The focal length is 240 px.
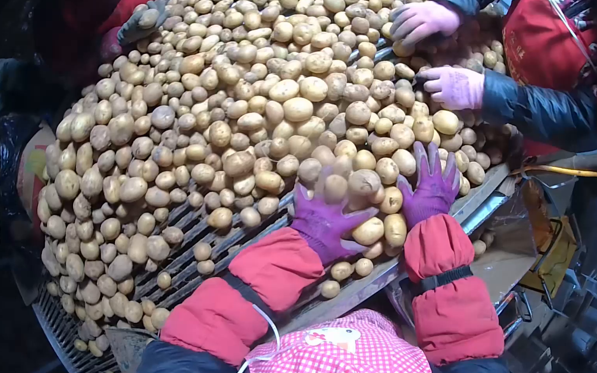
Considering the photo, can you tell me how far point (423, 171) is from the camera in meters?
0.37

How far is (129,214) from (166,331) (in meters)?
0.33

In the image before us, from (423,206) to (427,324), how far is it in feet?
0.63

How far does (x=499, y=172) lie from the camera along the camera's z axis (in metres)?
0.38

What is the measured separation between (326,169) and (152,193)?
35.6cm

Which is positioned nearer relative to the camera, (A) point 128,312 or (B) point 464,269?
(B) point 464,269

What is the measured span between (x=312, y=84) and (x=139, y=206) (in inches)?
17.29

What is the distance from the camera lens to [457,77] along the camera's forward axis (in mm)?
335

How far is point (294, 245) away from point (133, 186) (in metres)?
0.34

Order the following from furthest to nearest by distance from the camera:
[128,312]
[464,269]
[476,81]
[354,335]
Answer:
[128,312] > [476,81] > [464,269] > [354,335]

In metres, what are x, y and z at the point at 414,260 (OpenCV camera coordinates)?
(0.181, 0.114, 0.332)

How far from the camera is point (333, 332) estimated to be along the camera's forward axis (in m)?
0.25

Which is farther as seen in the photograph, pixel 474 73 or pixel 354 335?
pixel 474 73

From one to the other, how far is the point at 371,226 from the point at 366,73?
0.28 metres

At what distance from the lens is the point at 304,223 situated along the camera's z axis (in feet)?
1.28

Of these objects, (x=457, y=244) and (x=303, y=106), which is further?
(x=303, y=106)

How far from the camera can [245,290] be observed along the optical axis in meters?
0.32

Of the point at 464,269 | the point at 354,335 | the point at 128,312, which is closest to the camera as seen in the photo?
the point at 354,335

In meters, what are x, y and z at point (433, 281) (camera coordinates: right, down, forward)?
(0.199, 0.139, 0.297)

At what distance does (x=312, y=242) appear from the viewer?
0.38m

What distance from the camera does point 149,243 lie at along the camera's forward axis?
0.44 metres

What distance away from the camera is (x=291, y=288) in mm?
328

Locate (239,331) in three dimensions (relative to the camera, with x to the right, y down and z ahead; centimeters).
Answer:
(-8.3, 19.7, 28.0)
